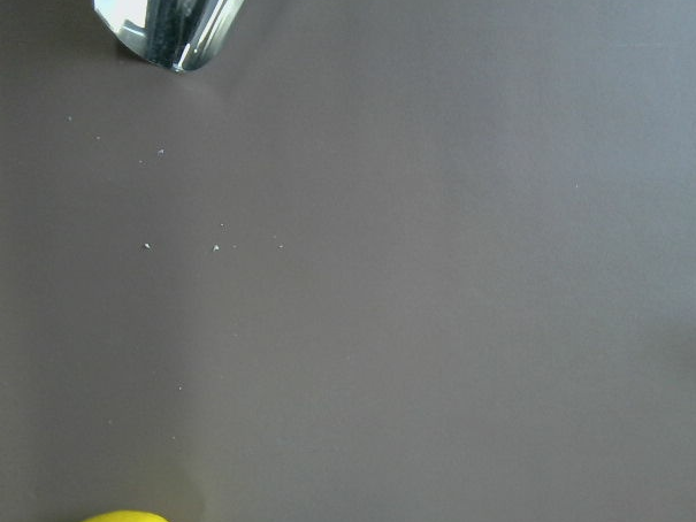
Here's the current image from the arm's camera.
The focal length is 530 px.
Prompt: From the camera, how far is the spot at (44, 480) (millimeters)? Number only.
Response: 323

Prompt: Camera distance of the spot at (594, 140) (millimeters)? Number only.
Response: 327

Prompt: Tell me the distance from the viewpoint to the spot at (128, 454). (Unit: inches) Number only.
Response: 12.8

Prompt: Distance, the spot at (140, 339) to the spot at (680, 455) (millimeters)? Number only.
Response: 354

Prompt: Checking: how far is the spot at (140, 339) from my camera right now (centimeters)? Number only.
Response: 31.9

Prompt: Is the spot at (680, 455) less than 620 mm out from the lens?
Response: Yes

